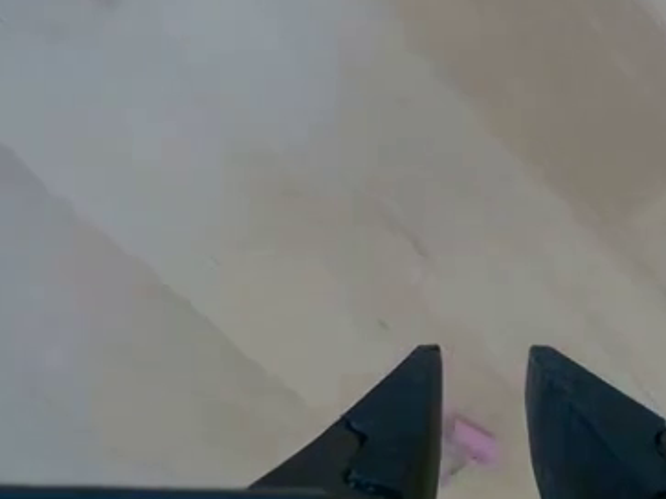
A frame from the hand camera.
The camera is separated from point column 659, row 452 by 0.059 m.
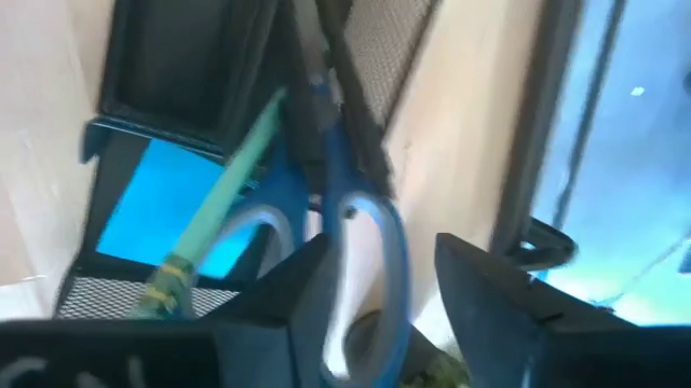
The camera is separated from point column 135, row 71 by 0.178 m.
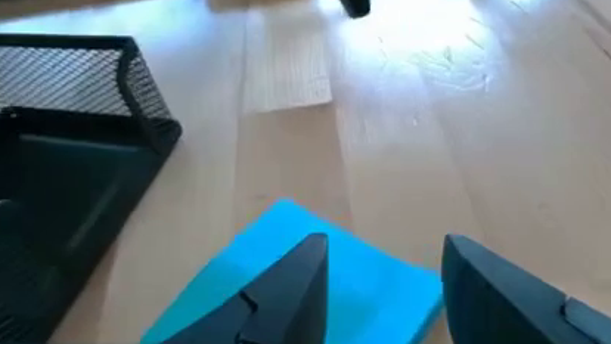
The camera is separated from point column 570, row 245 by 0.164 m.
